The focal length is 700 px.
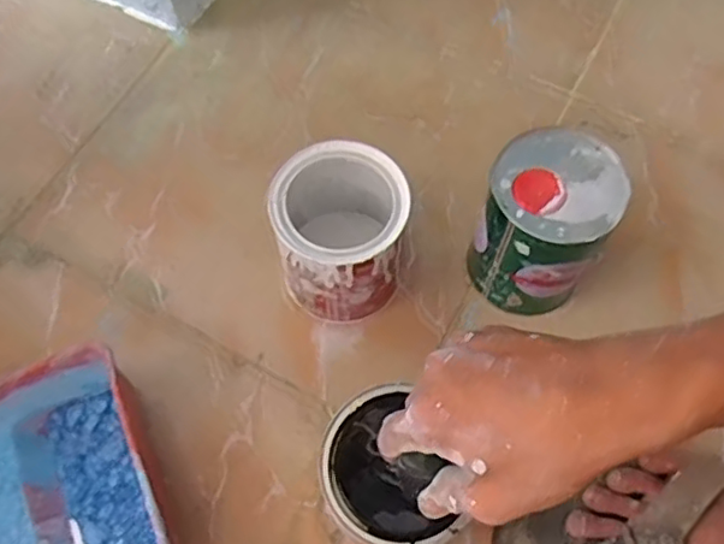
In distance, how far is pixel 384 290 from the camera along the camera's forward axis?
0.592 m

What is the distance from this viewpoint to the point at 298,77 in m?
0.739

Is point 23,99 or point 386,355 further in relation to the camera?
point 23,99

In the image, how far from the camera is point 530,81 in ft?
2.393

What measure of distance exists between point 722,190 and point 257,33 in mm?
503

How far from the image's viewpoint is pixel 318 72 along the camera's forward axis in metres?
0.741

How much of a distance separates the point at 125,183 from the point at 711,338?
538 millimetres

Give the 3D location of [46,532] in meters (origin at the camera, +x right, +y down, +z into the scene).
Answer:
(-0.238, 0.196, 0.528)

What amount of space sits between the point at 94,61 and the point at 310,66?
0.232 metres

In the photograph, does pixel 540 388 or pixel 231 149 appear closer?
pixel 540 388

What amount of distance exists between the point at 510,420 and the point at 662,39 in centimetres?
58.1

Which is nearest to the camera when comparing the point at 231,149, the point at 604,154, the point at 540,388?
the point at 540,388

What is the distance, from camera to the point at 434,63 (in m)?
0.744

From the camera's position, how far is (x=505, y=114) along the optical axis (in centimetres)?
70.5

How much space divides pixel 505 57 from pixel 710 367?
20.11 inches

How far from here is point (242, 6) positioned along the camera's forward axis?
77.8 cm

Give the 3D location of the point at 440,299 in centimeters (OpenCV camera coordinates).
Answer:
(7.0, 2.4, 61.9)

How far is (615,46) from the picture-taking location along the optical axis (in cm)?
74.4

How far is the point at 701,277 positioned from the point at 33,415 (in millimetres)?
584

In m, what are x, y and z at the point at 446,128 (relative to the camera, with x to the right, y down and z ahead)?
(0.084, -0.142, 0.693)

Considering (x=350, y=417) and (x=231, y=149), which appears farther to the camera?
(x=231, y=149)

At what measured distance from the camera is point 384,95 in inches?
28.14

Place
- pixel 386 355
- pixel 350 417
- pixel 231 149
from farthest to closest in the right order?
pixel 231 149, pixel 386 355, pixel 350 417
